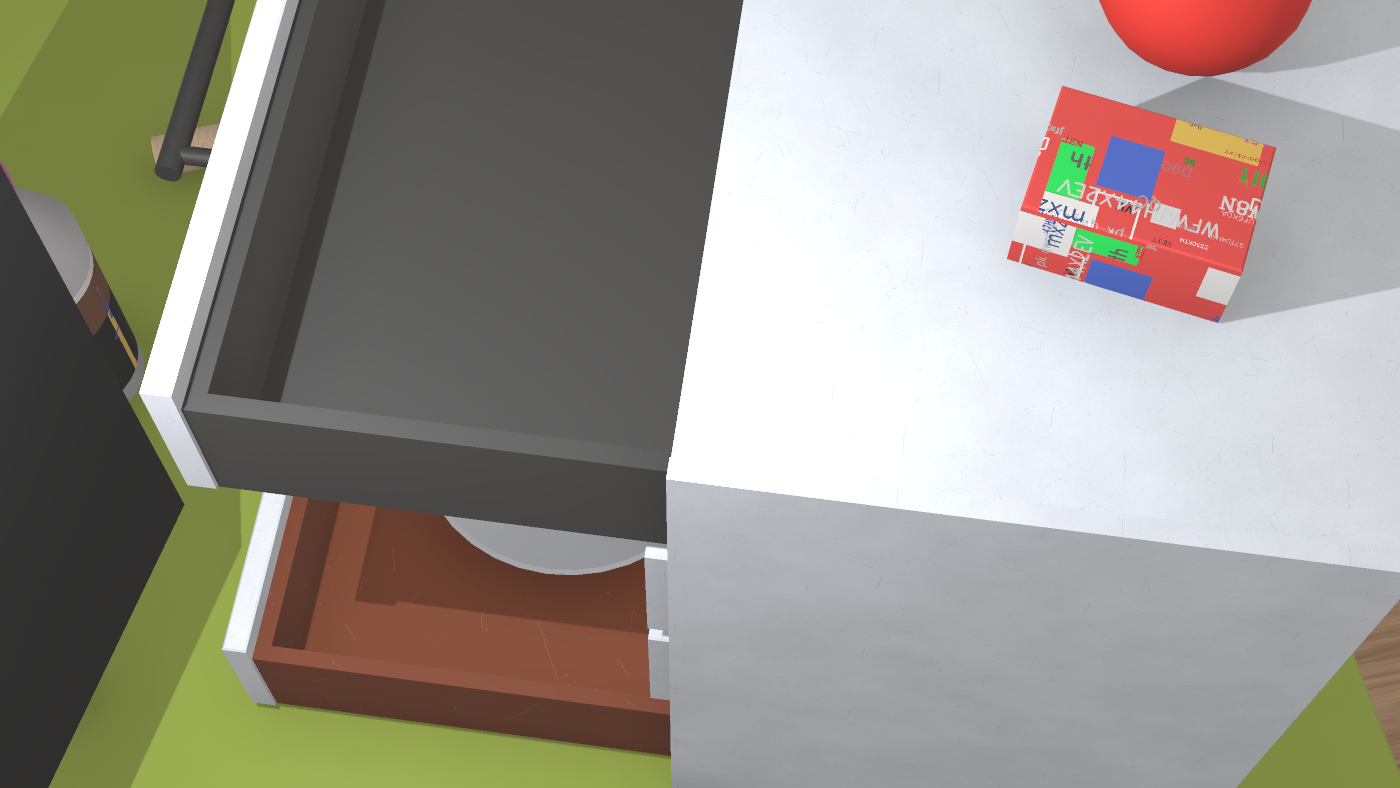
[request] The box near 1142,204 — depth? Give it in cm. A rough figure will do. Answer in a sentence.
[reply] The camera is 71 cm from the box near 1142,204.
[request] For this image, determine the depth of the surface at 288,567. Give it in cm. A rough figure will do. Tell me briefly.
[reply] 101 cm or so.
[request] Taking the surface at 1192,557 as the reference, how far behind it is the surface at 629,584 in depth? Give it in cm. A rough figure will do. Answer in a sentence.
[reply] That's about 38 cm.
[request] The box near 1142,204 from the surface at 1192,557, distance? Give it in cm. A rough figure will do. Tell me briefly.
[reply] Close to 13 cm.
[request] Give me the depth of the surface at 457,668. Give it in cm. A rough figure will do. Tell me briefly.
[reply] 106 cm, roughly.
[request] Estimate how far the surface at 469,749 lies from the surface at 288,567 in the physical scene. Give it in cm. A rough figure will do. Tell me briefly.
[reply] Looks like 14 cm.
